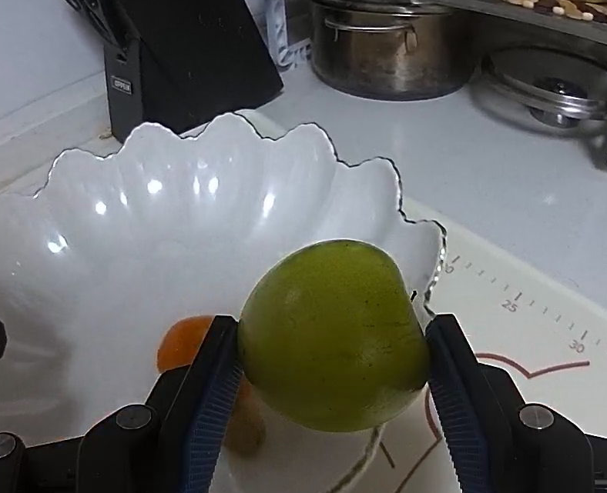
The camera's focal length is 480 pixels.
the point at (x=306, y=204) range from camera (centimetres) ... 29.8
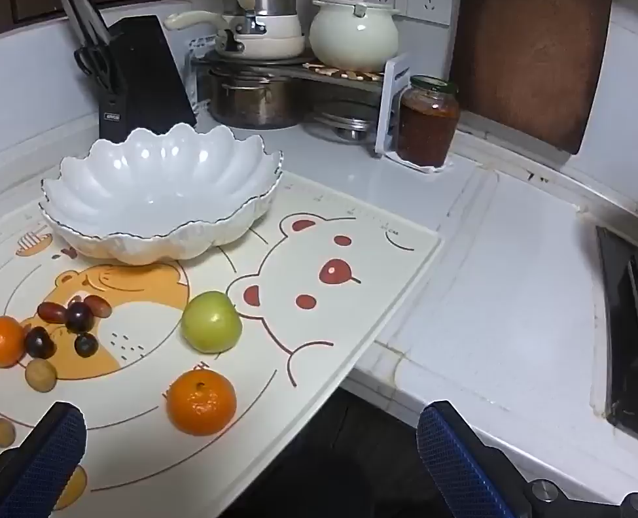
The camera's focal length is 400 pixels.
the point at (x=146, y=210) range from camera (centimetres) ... 46.3
